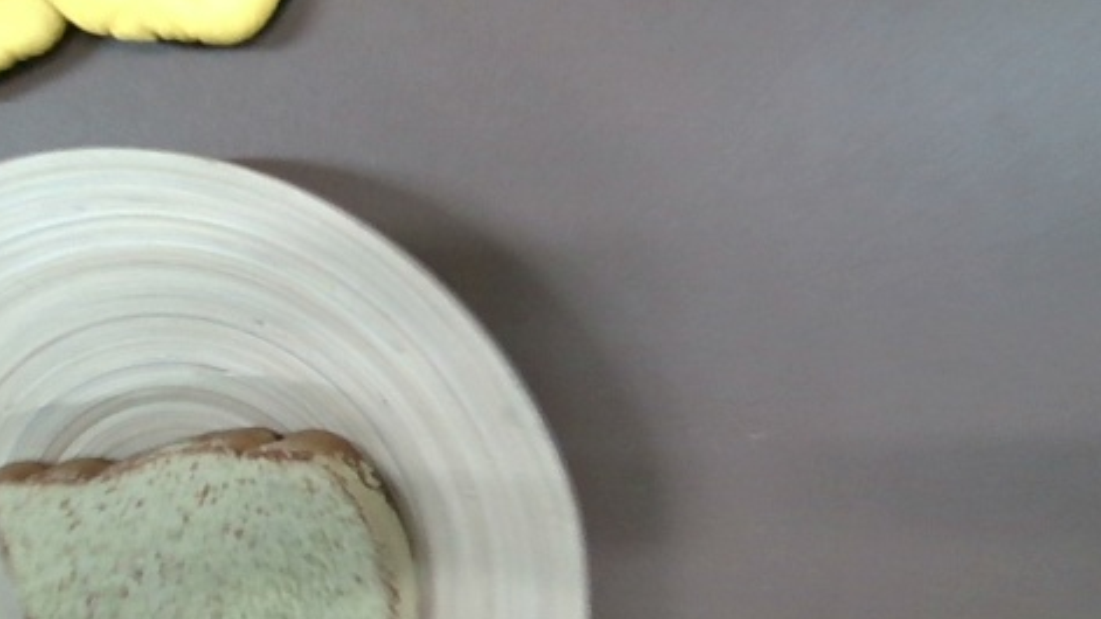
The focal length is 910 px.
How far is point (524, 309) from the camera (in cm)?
32.1
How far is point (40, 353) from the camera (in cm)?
30.3
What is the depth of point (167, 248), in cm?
28.8
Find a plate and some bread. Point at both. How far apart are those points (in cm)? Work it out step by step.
Plate: at (68, 304), depth ≈ 29.8 cm
Bread: at (178, 552), depth ≈ 30.4 cm
Difference in the image plane ≈ 9.0 cm
Depth difference = 30.4 - 29.8 = 0.6 cm
Total distance = sqrt(difference in the image plane^2 + depth difference^2) = sqrt(9.0^2 + 0.6^2) = 9.0 cm
